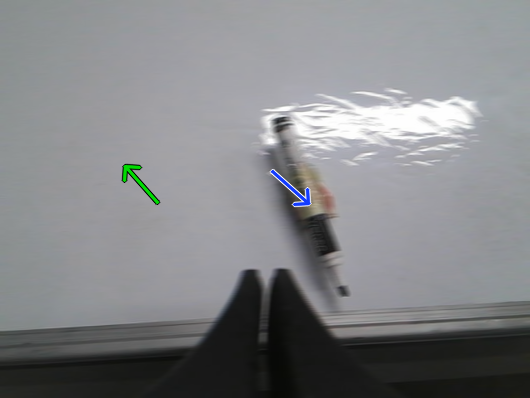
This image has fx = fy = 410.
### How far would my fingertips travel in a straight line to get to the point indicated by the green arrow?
23.4 cm.

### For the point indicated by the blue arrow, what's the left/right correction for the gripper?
3.3 cm to the right.

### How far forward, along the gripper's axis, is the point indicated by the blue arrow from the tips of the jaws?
16.7 cm.

